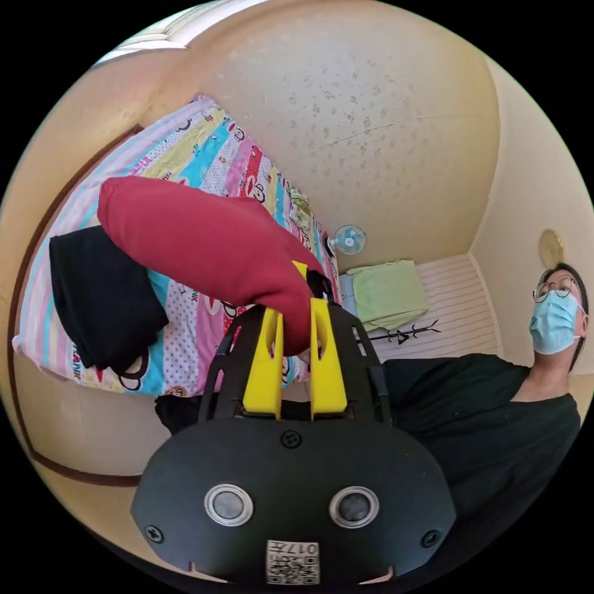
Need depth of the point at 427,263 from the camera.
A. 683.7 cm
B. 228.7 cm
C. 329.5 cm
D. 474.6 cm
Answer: B
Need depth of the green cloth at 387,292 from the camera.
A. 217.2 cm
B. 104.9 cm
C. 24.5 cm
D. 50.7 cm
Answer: A
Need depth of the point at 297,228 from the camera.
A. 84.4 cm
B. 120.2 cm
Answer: B
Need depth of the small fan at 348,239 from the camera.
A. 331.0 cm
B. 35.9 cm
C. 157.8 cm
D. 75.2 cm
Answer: C
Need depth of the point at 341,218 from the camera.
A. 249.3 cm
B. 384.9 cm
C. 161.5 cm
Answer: C
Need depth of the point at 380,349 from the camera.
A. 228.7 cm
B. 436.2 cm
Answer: A
